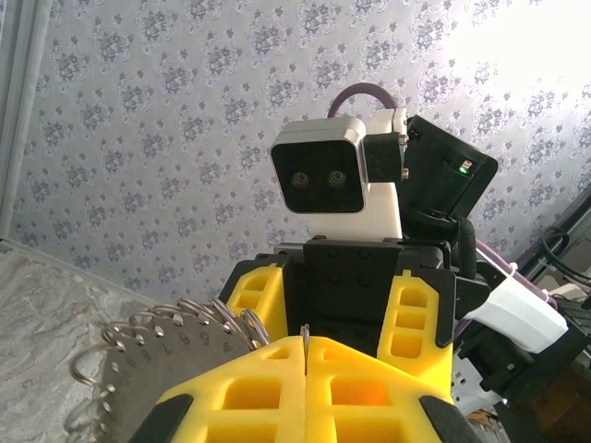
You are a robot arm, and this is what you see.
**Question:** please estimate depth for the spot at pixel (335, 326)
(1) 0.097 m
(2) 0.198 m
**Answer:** 2

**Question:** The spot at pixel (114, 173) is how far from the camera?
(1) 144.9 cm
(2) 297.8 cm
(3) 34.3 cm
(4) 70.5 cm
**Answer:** 4

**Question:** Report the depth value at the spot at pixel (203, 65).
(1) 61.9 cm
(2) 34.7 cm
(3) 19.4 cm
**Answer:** 1

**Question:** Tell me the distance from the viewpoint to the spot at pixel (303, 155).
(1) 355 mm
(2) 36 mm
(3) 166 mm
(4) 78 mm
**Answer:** 3

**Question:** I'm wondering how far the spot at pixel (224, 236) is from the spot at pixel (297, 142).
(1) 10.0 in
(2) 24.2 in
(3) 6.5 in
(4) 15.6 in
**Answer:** 2

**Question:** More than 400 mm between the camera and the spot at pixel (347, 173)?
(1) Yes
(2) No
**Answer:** 2

